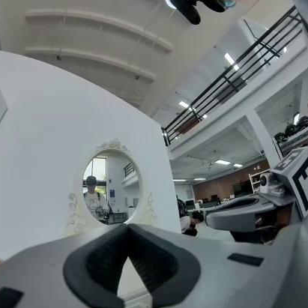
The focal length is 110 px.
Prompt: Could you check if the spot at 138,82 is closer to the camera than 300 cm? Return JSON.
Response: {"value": false}

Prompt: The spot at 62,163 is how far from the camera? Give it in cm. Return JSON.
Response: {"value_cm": 60.3}

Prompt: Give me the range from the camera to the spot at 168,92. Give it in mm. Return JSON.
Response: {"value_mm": 5034}

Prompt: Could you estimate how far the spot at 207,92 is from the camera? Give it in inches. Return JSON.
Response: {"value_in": 138.3}

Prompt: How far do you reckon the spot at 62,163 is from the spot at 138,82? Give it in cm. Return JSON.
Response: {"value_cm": 541.0}

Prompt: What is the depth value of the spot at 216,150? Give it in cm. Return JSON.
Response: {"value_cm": 417.1}

